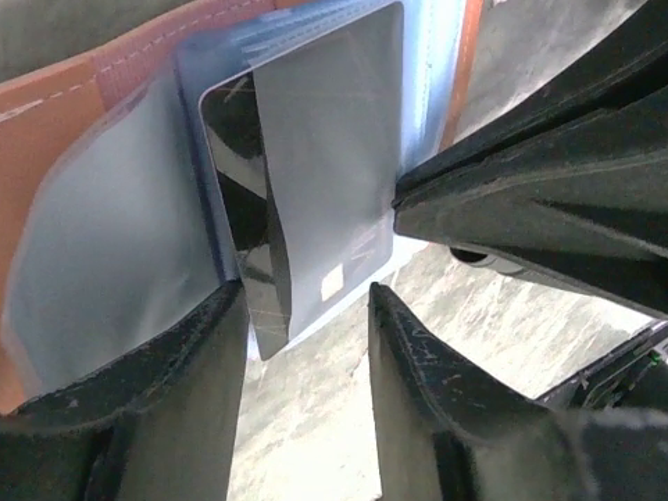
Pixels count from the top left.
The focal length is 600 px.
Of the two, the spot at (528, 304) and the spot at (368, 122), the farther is the spot at (528, 304).
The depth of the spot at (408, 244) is 19cm.
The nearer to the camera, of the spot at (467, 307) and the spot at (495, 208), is the spot at (495, 208).
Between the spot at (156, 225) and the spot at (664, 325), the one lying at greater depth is the spot at (664, 325).
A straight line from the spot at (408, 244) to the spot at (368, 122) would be 5cm long.
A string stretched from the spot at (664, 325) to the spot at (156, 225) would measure 55cm.
